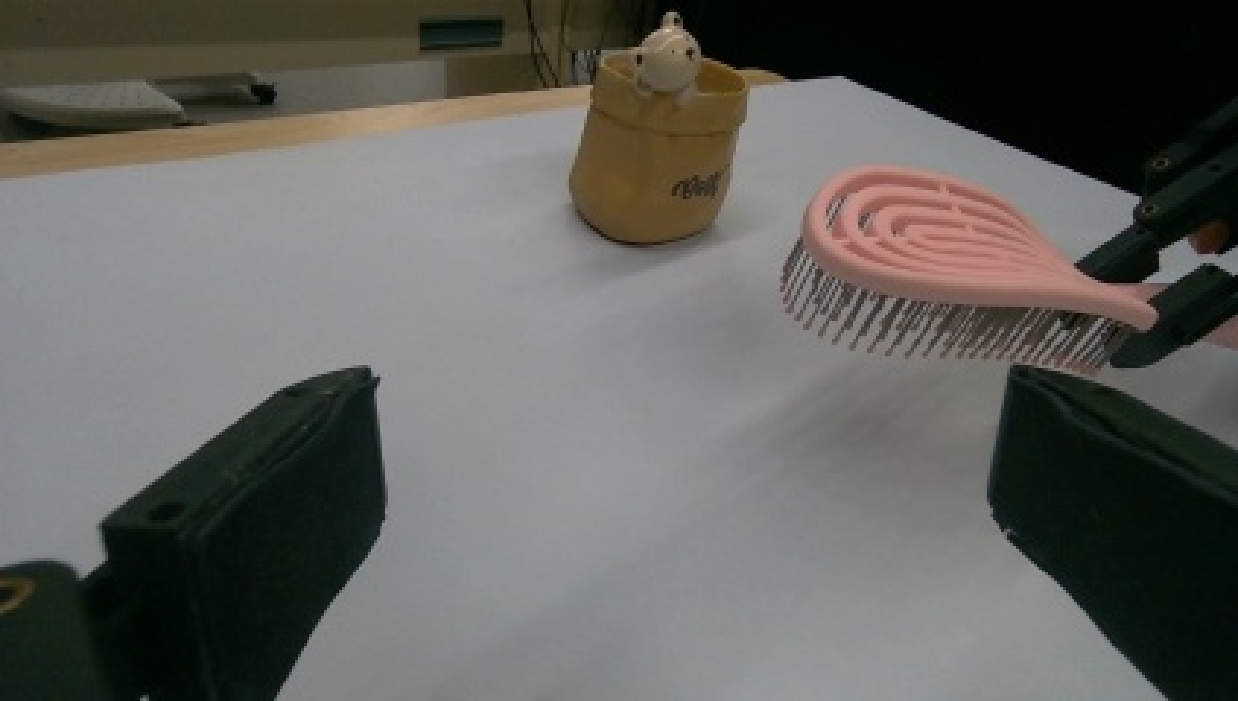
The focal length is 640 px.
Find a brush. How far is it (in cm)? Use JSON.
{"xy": [927, 273], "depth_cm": 17.4}
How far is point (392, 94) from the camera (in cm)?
209.6
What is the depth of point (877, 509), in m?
0.214
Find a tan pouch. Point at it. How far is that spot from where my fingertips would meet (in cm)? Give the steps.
Where the fingertips would meet: at (674, 393), depth ≈ 11.4 cm
Tan pouch: at (652, 167), depth ≈ 30.0 cm
Forward = object depth - fingertip depth = 30.0 - 11.4 = 18.6 cm
Right of the fingertips ≈ 0.6 cm
Down from the fingertips ≈ -9.4 cm
Straight-line distance = √(forward² + right² + down²) = √(18.6² + 0.6² + (-9.4)²) = 20.8 cm
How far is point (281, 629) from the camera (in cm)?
6.8
